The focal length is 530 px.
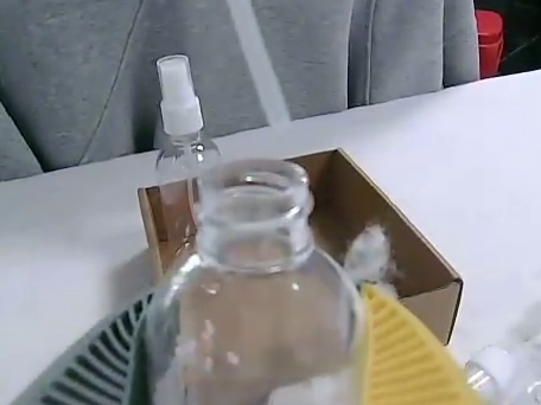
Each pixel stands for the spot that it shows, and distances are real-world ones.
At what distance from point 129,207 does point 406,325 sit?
1.213ft

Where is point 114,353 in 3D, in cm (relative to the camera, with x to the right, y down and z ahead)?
(-2.7, 2.6, 9.3)

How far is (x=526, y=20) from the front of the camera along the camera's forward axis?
1998mm

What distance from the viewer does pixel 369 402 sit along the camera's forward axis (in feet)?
0.28

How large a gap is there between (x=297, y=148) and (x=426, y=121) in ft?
0.42

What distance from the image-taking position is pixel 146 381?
97 mm

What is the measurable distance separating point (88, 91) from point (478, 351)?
0.38 meters

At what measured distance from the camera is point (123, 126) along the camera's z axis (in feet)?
1.69

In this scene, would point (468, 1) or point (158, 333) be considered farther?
point (468, 1)

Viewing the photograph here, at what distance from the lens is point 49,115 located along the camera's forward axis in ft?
1.61

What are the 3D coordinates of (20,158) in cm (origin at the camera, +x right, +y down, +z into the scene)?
(-23.7, -4.2, 49.6)

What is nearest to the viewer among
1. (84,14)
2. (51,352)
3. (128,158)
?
(51,352)

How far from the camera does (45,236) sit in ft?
1.37

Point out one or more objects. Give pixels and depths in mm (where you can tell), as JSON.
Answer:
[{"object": "open bottle", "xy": [256, 256]}, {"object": "box", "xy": [409, 256], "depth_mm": 326}, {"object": "tube", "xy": [242, 8], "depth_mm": 474}]

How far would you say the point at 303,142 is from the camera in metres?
0.51

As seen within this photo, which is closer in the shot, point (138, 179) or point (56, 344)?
point (56, 344)

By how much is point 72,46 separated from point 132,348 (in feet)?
1.38

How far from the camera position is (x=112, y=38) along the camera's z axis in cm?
45.8
